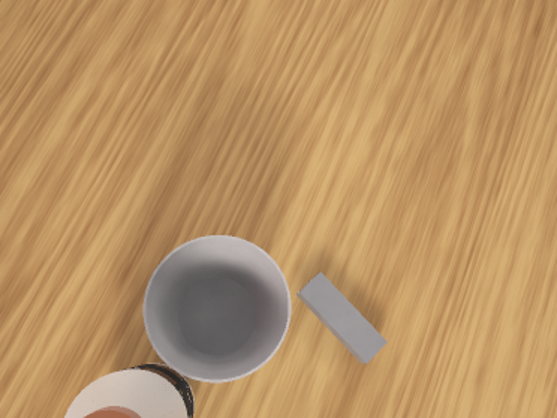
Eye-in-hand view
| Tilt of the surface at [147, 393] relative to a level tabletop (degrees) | 64 |
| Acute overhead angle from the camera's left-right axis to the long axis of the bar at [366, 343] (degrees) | 46 |
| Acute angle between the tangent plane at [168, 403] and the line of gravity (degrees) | 26 |
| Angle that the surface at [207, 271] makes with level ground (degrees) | 82 |
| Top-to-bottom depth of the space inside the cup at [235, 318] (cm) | 8.2 |
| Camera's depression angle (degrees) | 73 |
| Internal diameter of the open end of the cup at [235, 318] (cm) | 7.1 |
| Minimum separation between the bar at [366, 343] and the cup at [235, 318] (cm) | 2.7 |
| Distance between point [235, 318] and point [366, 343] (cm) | 8.8 |
